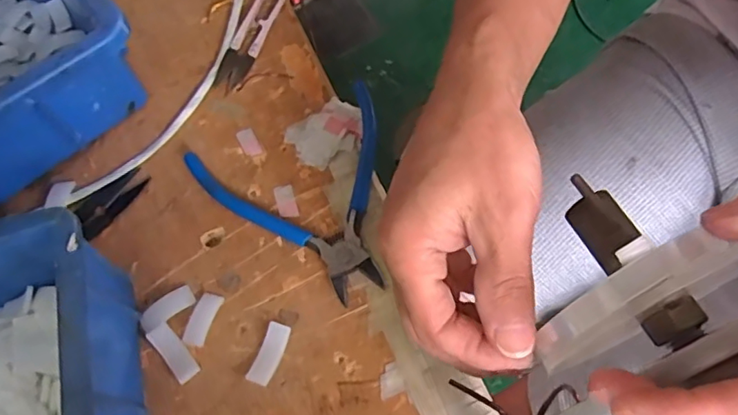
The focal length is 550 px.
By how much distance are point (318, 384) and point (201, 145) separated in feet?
0.585

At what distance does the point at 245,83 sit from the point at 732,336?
1.054 ft

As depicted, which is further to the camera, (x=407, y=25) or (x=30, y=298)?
(x=407, y=25)

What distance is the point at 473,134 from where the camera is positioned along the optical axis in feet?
0.741

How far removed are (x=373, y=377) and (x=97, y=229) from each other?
0.646 feet

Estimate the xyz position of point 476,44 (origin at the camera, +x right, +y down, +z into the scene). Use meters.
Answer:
(0.048, -0.073, 0.243)

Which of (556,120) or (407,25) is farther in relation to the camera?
(407,25)

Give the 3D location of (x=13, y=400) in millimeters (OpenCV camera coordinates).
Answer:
(-178, 97, 280)

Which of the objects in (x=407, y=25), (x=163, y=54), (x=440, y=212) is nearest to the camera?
(x=440, y=212)

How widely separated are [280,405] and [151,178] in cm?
17.3

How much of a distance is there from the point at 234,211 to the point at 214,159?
44mm

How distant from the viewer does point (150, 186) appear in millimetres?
362

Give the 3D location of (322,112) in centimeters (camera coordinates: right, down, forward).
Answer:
(-3.1, -6.5, 36.9)

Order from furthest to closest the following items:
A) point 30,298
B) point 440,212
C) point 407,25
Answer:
1. point 407,25
2. point 30,298
3. point 440,212

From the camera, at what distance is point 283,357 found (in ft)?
1.000

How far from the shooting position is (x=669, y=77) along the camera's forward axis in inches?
14.48

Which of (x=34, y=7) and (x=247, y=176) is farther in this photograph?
(x=34, y=7)

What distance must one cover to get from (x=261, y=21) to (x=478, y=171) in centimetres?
25.7

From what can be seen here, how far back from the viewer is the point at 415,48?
1.287 meters

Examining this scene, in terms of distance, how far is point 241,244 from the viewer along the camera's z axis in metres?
0.337

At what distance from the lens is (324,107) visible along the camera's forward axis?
0.372 meters

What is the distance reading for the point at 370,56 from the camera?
1305 millimetres

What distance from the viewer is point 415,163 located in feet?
0.762
